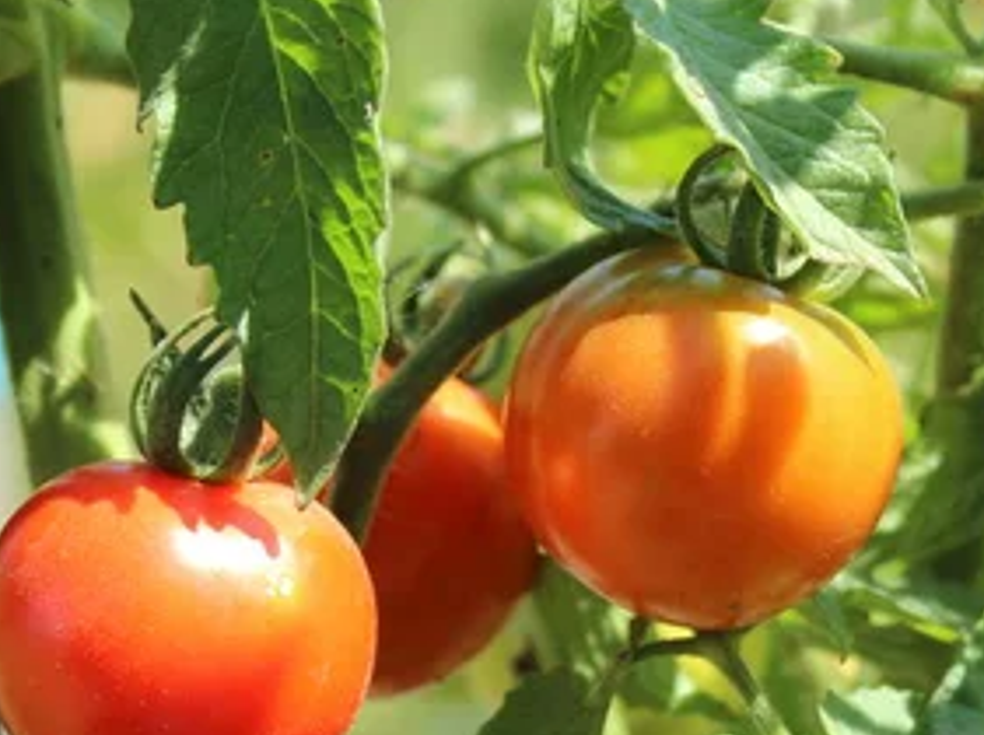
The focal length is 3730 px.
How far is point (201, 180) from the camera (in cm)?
53.7
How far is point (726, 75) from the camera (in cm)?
54.0
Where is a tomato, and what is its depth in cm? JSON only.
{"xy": [176, 642], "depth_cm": 56.5}
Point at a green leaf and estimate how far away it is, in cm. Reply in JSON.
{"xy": [278, 117], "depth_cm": 53.9}
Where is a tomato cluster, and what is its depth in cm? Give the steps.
Location: (316, 624)
Opposite edges: (1, 708), (884, 372)
Size in pixels = sqrt((884 - 1)^2 + (708 - 372)^2) = 945 px
Physical size ≈ 14.5 cm
Distance = focal length * physical size / size in pixels = 3730 * 14.5 / 945 = 57.2 cm
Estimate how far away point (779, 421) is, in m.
0.57
